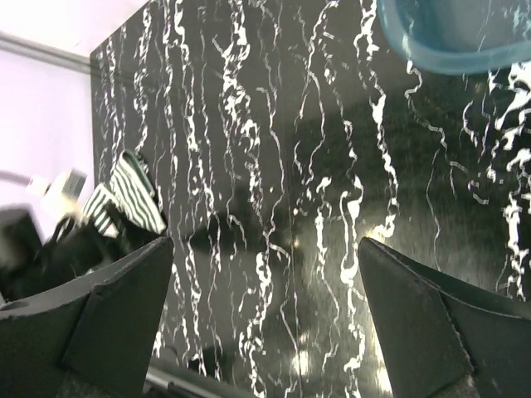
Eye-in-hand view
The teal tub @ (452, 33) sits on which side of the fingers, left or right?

Right.

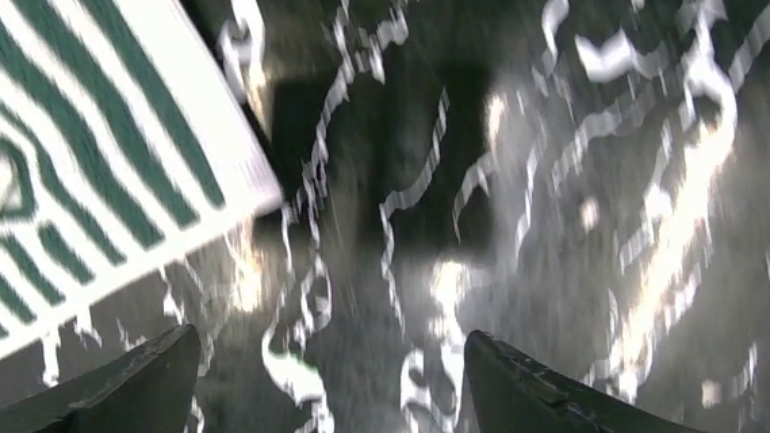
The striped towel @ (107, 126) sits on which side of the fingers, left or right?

Left.

